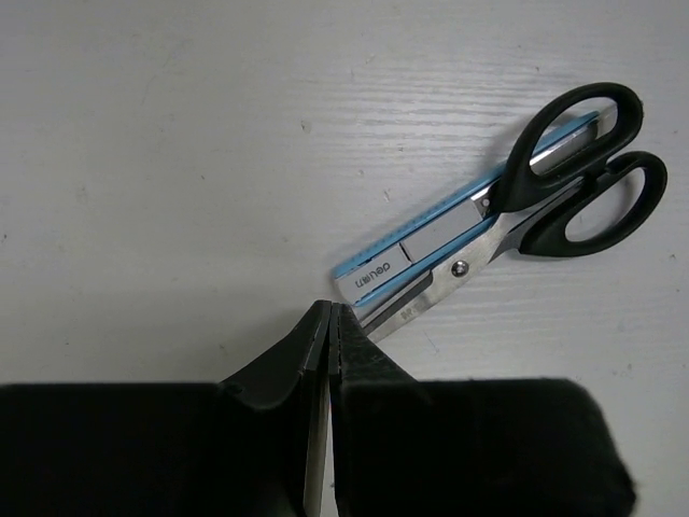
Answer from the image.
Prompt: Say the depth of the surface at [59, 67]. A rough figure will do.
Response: ~6 in

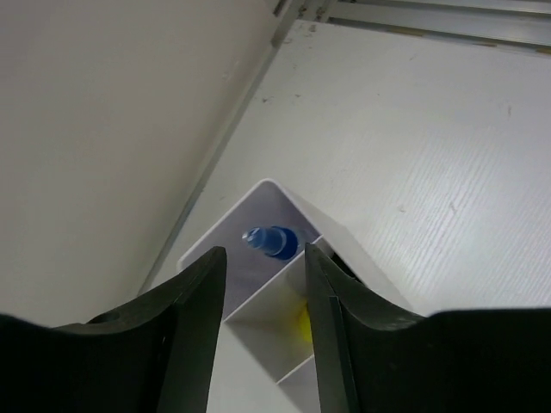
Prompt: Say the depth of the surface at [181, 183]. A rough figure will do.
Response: ~17 in

